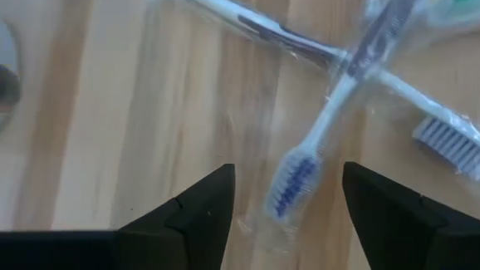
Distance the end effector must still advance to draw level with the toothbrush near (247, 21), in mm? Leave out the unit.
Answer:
48
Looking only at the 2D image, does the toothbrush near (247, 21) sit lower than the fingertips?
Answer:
no
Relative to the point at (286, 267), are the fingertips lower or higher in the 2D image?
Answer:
higher
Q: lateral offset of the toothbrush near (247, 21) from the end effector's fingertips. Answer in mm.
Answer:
20 left
